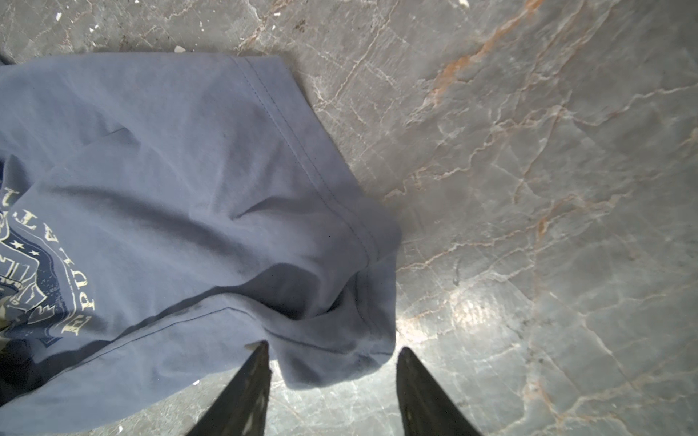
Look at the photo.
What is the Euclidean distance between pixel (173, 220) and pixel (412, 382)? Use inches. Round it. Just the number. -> 7
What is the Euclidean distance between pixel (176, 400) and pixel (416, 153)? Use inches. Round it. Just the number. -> 10
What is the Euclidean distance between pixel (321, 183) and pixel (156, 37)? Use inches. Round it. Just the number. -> 6
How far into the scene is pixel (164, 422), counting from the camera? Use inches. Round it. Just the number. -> 8
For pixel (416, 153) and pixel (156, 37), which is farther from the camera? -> pixel (156, 37)
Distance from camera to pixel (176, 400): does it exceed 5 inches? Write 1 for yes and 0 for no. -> 1
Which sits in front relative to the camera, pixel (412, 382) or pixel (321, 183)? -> pixel (412, 382)
